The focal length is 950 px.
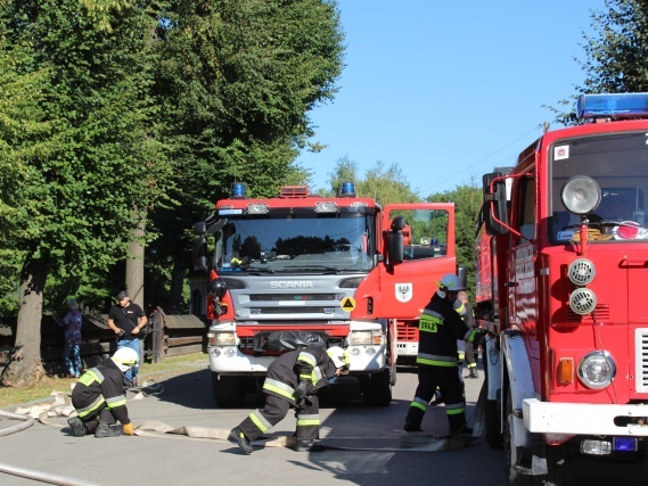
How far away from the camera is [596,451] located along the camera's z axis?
618cm

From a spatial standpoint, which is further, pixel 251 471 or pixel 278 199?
pixel 278 199

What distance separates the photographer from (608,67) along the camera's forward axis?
19691 millimetres

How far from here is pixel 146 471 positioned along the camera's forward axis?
8874 mm

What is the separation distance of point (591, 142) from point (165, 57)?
20514 mm

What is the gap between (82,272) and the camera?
18.2 metres

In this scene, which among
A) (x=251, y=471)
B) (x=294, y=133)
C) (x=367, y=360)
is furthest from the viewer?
(x=294, y=133)

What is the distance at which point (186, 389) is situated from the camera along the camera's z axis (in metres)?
17.6

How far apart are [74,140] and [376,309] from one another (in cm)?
722

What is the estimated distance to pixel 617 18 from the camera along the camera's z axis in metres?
19.6

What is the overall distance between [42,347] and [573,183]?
16.3 m

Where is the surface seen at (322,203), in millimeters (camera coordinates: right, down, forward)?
(-17, -582, 13805)

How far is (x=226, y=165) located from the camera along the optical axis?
28.8 metres

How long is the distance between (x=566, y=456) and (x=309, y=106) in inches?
1183

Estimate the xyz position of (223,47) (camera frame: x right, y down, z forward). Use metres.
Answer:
(-2.79, -5.46, 26.37)

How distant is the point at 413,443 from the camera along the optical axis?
1002 centimetres

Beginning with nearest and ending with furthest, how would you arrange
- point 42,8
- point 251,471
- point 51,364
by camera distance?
1. point 251,471
2. point 42,8
3. point 51,364

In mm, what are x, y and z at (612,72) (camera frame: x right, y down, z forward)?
(5997, -3556, 19691)

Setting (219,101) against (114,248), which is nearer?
(114,248)

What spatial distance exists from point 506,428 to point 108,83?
12750 mm

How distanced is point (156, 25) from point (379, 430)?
1617cm

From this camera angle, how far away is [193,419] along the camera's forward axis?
1296 cm
